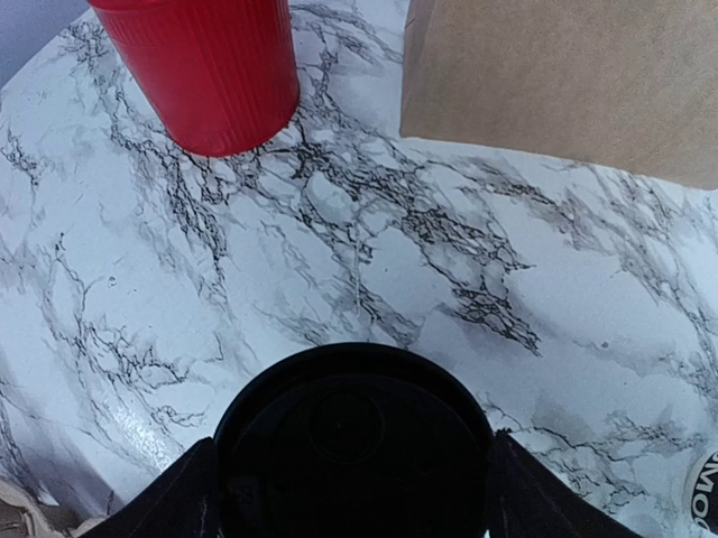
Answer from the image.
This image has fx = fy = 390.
The up/down move of the end effector in its own frame that lines it up with the lid at 355,439 is 0.008 metres up.
The horizontal offset in the image from the tool tip to the bag at 601,81 is 0.145 metres to the right.
Moving straight along its axis, the tool tip reaches the level of the bag at 601,81 after 0.140 metres.
From the look of it, the lid at 355,439 is 0.091 metres from the camera.
